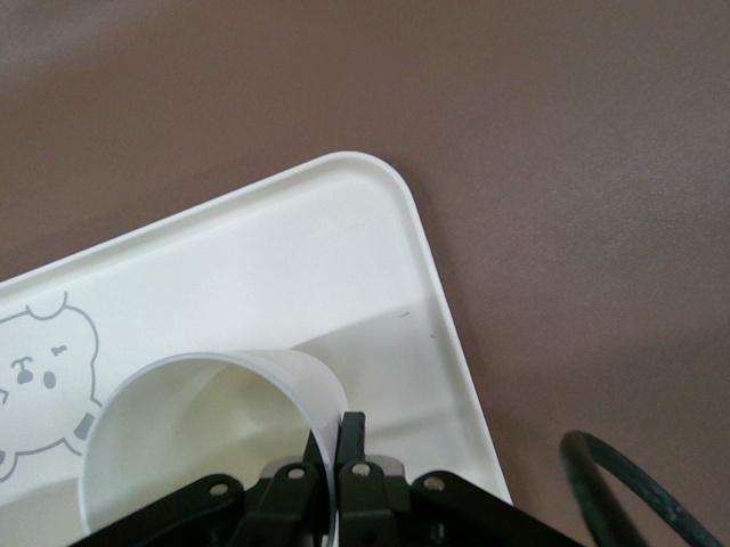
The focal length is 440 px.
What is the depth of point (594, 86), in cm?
19.7
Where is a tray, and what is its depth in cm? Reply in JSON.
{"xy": [310, 261], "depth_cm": 21.7}
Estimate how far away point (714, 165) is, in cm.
18.7
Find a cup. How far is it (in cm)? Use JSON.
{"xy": [199, 415], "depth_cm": 18.4}
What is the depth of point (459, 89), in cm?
20.9
